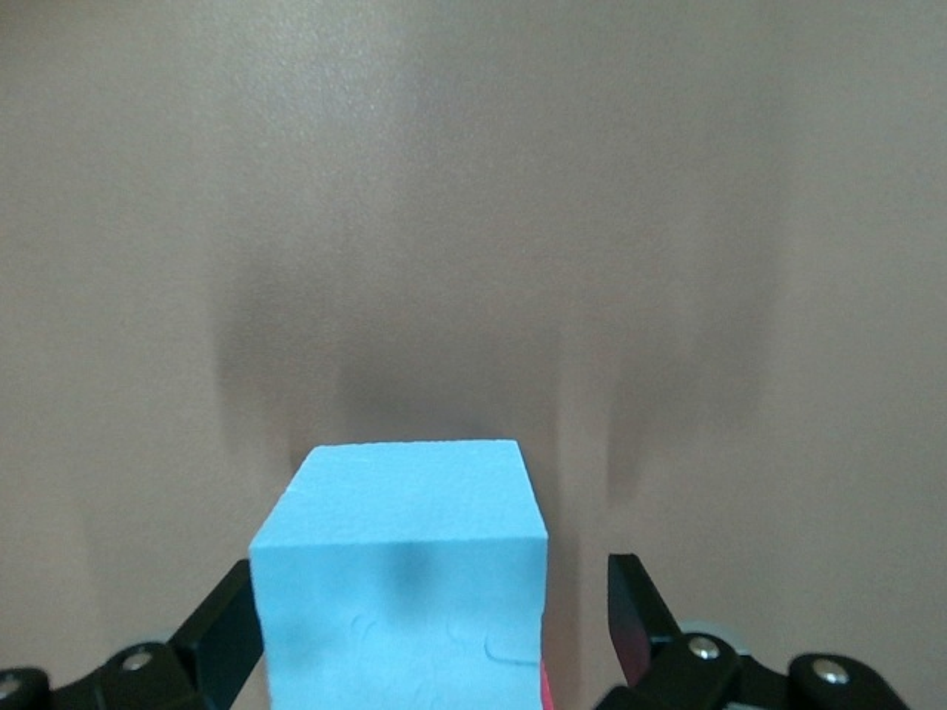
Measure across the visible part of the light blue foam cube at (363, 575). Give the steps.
Real span: about 5.8 cm
Endpoints: (252, 575), (545, 575)
Span in the image = 545 - 252 = 293 px
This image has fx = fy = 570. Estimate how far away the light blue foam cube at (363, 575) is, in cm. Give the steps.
Distance = focal length * real span / span in the image = 570 * 5.8 / 293 = 11.3 cm
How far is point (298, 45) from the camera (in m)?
0.150
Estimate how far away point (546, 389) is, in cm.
17.1
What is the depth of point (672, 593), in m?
0.186
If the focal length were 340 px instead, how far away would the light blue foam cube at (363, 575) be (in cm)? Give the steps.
Distance = focal length * real span / span in the image = 340 * 5.8 / 293 = 6.7 cm
